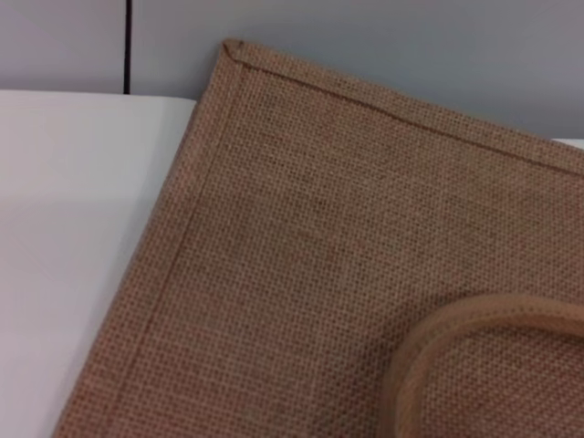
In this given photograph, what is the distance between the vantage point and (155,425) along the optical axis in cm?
19.1

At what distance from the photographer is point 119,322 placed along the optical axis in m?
0.205

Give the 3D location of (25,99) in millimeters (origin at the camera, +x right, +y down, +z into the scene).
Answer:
(-122, -57, 262)

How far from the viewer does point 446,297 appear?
0.761 feet

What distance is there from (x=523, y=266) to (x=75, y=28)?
0.227 metres

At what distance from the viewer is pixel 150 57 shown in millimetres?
273

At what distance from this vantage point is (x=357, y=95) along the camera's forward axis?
27.2 centimetres

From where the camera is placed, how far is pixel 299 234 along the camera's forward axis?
0.769 ft

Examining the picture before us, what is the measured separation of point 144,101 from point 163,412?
152 millimetres

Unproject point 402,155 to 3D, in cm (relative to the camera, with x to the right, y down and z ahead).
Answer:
(5.5, -3.1, 26.3)

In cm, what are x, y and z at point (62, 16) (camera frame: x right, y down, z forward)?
(-10.0, -9.2, 25.1)

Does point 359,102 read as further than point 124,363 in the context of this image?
Yes

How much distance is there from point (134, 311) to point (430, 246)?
0.413 ft

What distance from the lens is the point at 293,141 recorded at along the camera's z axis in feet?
0.837

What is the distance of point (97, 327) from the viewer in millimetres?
211

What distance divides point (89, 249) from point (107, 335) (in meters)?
0.042

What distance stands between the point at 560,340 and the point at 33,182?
23.2 centimetres

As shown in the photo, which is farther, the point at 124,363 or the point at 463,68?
the point at 463,68

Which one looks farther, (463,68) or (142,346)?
(463,68)

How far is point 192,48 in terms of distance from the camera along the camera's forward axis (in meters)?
0.272

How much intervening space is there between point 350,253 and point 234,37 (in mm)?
120
